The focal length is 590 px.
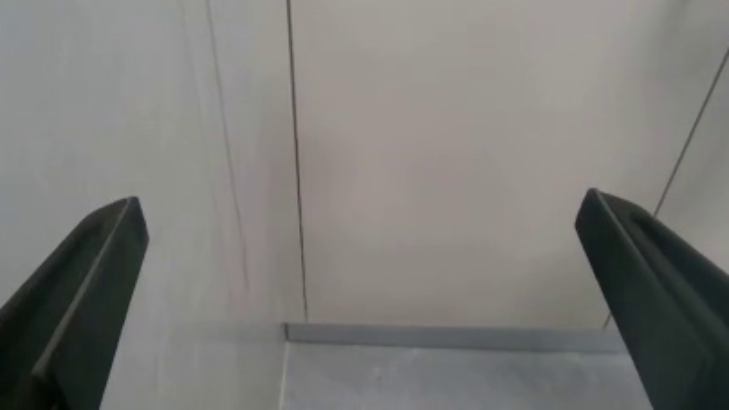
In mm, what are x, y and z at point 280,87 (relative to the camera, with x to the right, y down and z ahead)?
(-81, -111, 566)

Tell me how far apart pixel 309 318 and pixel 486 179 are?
296 millimetres

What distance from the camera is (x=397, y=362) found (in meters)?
0.852

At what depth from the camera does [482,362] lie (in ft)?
2.830

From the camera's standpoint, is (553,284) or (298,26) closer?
(298,26)

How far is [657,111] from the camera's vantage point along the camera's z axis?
0.597 metres

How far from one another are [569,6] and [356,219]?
0.296 m

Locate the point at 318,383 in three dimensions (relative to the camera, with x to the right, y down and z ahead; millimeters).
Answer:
(-66, 251, 815)

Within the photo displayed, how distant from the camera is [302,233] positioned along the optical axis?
67.6 cm

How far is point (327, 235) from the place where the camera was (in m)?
0.678

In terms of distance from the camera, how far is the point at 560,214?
67.2cm

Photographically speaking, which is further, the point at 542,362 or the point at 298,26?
the point at 542,362

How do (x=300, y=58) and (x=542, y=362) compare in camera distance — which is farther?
(x=542, y=362)

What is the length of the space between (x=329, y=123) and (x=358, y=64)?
0.221 ft

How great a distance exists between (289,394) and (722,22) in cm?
64.0

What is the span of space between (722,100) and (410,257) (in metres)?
0.348

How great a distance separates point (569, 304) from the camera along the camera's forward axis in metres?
0.765

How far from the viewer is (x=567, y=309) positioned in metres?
0.772

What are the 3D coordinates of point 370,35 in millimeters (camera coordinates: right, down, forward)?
(4, -150, 537)

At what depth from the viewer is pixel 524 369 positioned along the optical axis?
0.864m

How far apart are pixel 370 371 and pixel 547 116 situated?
1.444ft
